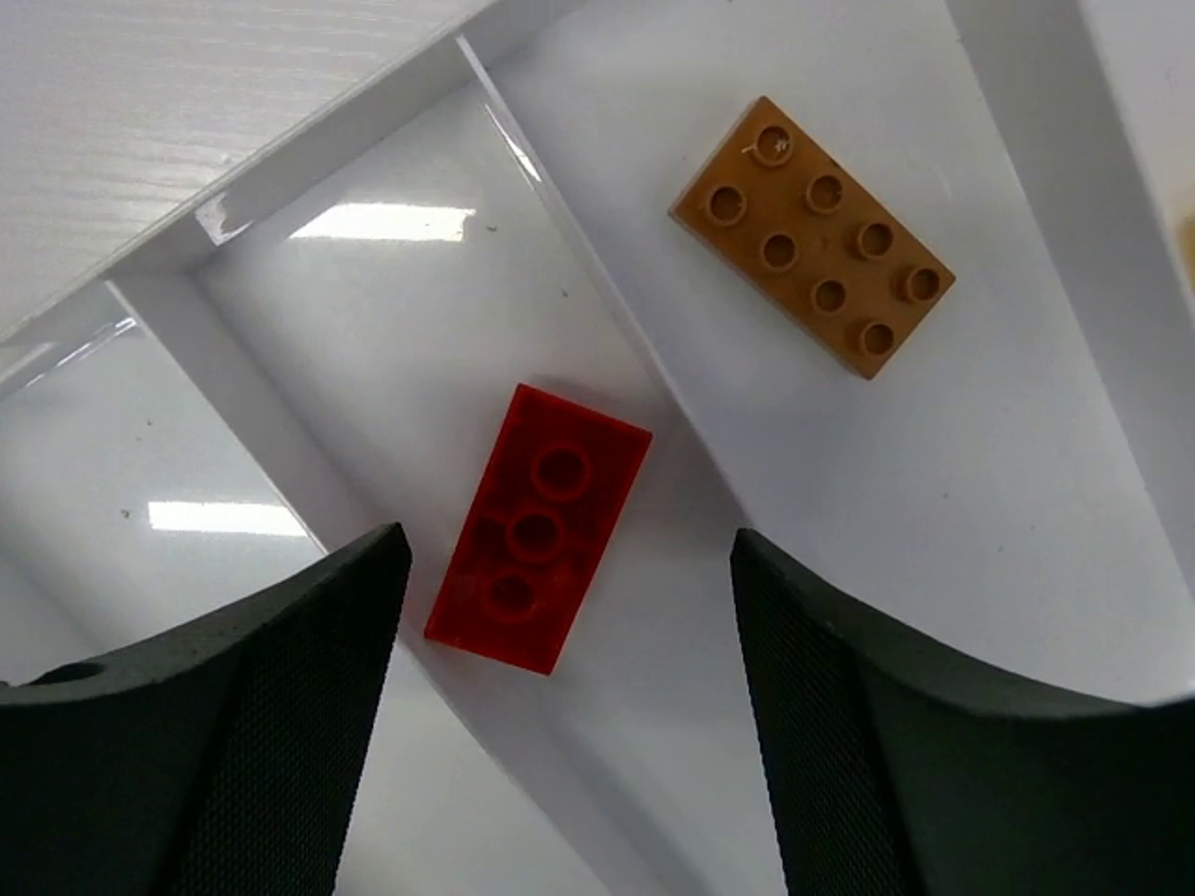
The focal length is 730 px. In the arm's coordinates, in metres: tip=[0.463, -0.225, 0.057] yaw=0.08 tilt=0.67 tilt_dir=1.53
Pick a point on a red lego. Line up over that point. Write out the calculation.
Red lego: pixel (562, 467)
Where the gripper would land: (562, 518)
Error right in the image ≈ 0.000 m
Error up in the image ≈ 0.011 m
Image right, in the arm's axes = (cos(yaw), sin(yaw)) = (cos(0.08), sin(0.08)) = (0.997, 0.080)
Image up, in the arm's axes = (-sin(yaw), cos(yaw)) = (-0.080, 0.997)
Move = error right · image right + error up · image up = 0.000 · (0.997, 0.080) + 0.011 · (-0.080, 0.997) = (-0.001, 0.011) m
Target = tip + move = (0.463, -0.225) + (-0.001, 0.011) = (0.462, -0.214) m
Length of the move = √((-0.001)² + 0.011²) = 0.011 m
Lined up before the move (within 0.02 m)? 0.011 < 0.02, so yes
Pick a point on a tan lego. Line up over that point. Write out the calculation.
Tan lego: pixel (773, 204)
Where the gripper would land: (562, 518)
Error right in the image ≈ 0.047 m
Error up in the image ≈ 0.068 m
Image right, in the arm's axes = (cos(yaw), sin(yaw)) = (cos(0.08), sin(0.08)) = (0.997, 0.080)
Image up, in the arm's axes = (-sin(yaw), cos(yaw)) = (-0.080, 0.997)
Move = error right · image right + error up · image up = 0.047 · (0.997, 0.080) + 0.068 · (-0.080, 0.997) = (0.041, 0.072) m
Target = tip + move = (0.463, -0.225) + (0.041, 0.072) = (0.504, -0.153) m
Length of the move = √(0.041² + 0.072²) = 0.083 m
Lined up before the move (within 0.02 m)? 0.083 ≥ 0.02, so no
